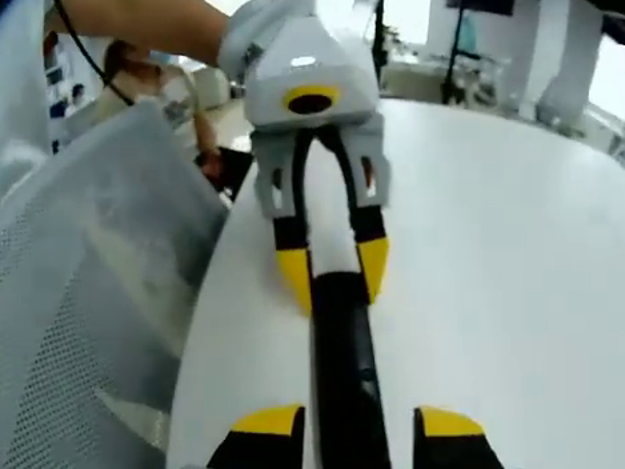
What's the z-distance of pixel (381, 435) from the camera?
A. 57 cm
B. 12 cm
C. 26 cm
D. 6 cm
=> B
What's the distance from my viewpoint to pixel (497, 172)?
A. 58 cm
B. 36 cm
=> B
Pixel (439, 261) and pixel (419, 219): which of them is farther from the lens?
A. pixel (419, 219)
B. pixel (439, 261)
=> A
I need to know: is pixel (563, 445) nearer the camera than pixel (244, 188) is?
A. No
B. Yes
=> B
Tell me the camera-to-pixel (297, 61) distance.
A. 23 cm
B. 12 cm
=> B
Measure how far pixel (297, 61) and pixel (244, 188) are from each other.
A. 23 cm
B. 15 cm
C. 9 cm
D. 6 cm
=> A
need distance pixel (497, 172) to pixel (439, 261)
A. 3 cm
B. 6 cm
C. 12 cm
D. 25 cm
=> D
